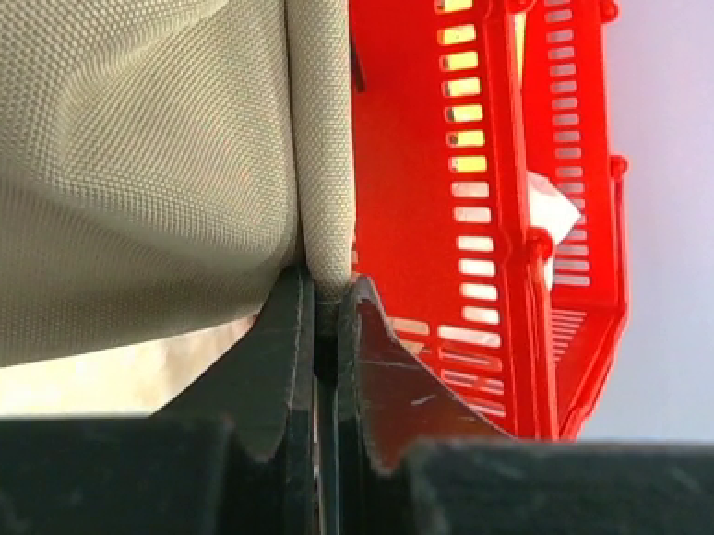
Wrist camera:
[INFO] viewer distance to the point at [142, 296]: 14.1 cm
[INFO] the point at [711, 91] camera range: 66.0 cm
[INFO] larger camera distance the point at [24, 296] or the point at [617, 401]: the point at [617, 401]
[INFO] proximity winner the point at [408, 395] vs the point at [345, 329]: the point at [408, 395]
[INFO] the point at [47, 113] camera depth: 9.6 cm
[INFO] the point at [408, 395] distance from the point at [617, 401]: 76.6 cm
